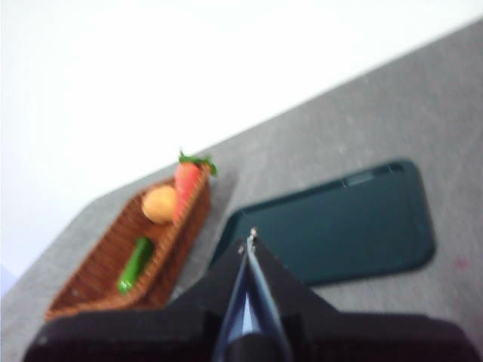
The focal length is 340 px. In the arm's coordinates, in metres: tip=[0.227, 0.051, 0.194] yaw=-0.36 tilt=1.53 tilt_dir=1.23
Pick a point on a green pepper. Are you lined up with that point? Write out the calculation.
Green pepper: at (141, 254)
Spot straight below the gripper: below the picture
Gap right in the picture ≈ -0.245 m
Gap up in the picture ≈ 0.321 m
Picture right, in the arm's axes = (cos(yaw), sin(yaw)) = (cos(-0.36), sin(-0.36)) = (0.936, -0.352)
Picture up, in the arm's axes = (-sin(yaw), cos(yaw)) = (0.352, 0.936)
Move = gap right * picture right + gap up * picture up = -0.245 * (0.936, -0.352) + 0.321 * (0.352, 0.936) = (-0.116, 0.387) m
Goal = tip + move = (0.227, 0.051) + (-0.116, 0.387) = (0.111, 0.438) m
Distance to move = sqrt((-0.116)^2 + 0.387^2) = 0.404 m
Lined up (within 0.02 m)? 0.404 >= 0.02, so no
